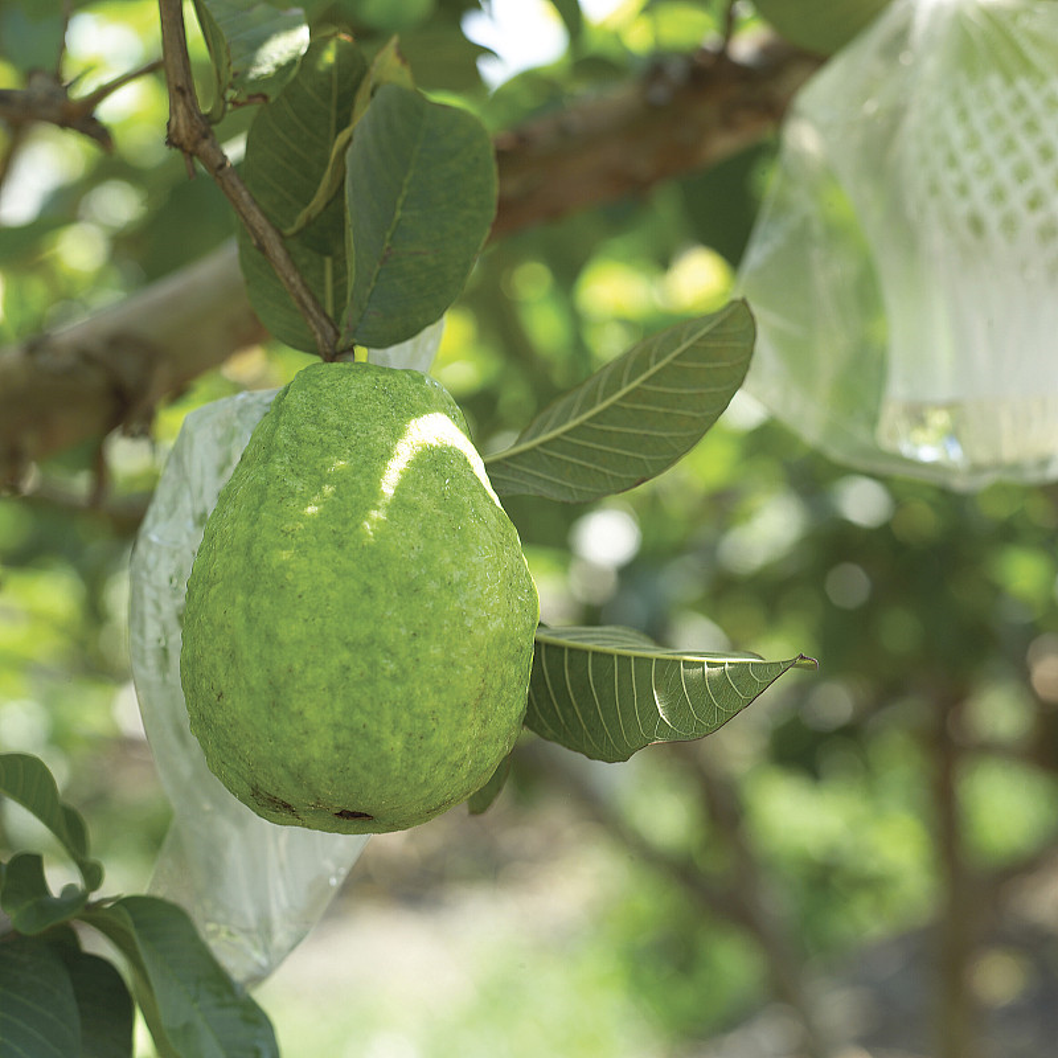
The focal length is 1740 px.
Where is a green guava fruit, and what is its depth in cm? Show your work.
Position in the image: (359, 610)
Edge pixels: (347, 832), (366, 364)
Span in the image = √((366 − 347)² + (832 − 364)²) = 468 px
True span ≈ 10.5 cm
Depth = focal length × true span / span in the image = 1740 × 10.5 / 468 = 39.0 cm
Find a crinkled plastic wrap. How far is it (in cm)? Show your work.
Position in the image: (209, 821)
Edge pixels: (204, 409), (241, 980)
Span in the image = √((241 − 204)² + (980 − 409)²) = 572 px
True span ≈ 16.8 cm
Depth = focal length × true span / span in the image = 1740 × 16.8 / 572 = 51.1 cm
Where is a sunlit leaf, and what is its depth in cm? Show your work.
Position in the image: (636, 689)
Edge pixels: (530, 692), (813, 663)
Span in the image = √((813 − 530)² + (692 − 663)²) = 284 px
True span ≈ 6.7 cm
Depth = focal length × true span / span in the image = 1740 × 6.7 / 284 = 41.0 cm
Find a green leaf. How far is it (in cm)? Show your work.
Position in the image: (295, 185)
Edge pixels: (284, 341), (322, 40)
Span in the image = √((322 − 284)² + (341 − 40)²) = 303 px
True span ≈ 8.1 cm
Depth = focal length × true span / span in the image = 1740 × 8.1 / 303 = 46.5 cm
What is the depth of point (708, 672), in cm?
39.2
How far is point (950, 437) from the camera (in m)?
0.619
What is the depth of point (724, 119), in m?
0.766
